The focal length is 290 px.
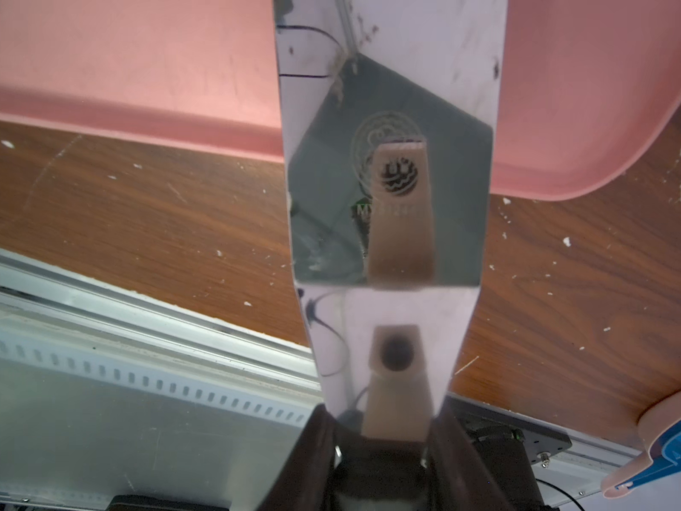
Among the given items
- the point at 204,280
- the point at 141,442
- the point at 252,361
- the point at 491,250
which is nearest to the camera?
the point at 491,250

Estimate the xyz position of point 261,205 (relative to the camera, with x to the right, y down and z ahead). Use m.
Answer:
(-0.042, -0.026, 0.160)

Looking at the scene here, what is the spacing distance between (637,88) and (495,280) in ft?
0.371

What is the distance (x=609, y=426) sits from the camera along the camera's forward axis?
11.97 inches

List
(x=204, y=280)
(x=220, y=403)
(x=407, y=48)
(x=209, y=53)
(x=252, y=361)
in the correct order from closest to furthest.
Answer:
1. (x=407, y=48)
2. (x=209, y=53)
3. (x=204, y=280)
4. (x=252, y=361)
5. (x=220, y=403)

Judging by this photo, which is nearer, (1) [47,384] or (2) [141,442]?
(1) [47,384]

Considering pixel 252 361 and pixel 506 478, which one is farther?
pixel 506 478

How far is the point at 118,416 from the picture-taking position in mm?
290

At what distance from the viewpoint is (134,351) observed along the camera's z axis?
0.237m

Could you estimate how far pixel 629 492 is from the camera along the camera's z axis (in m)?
0.378

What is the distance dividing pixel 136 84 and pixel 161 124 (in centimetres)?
1.5

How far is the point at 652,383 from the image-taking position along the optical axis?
25.6 centimetres

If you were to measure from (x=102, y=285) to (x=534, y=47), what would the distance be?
0.272 meters

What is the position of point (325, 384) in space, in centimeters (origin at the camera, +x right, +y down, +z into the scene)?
(-0.4, 3.2, 7.7)

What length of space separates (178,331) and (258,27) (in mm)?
194

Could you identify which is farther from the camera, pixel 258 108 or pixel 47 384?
pixel 47 384

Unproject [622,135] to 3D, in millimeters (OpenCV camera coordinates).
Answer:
(139, -55, 132)

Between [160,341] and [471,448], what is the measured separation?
23.3 cm

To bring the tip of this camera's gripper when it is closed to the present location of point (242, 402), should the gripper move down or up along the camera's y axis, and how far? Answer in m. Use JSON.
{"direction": "down", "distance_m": 0.076}

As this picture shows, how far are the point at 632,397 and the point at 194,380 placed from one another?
0.423 metres

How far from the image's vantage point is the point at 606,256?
174 mm

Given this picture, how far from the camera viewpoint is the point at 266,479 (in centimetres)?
37.2

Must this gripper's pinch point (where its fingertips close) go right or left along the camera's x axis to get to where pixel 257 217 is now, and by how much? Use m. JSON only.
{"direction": "left", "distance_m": 0.053}

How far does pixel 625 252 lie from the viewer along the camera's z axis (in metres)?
0.171

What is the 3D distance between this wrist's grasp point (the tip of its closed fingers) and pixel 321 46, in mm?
100

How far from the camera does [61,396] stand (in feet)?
0.892

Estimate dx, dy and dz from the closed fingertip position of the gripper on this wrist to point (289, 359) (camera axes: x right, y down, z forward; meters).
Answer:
(-0.048, 0.028, 0.143)
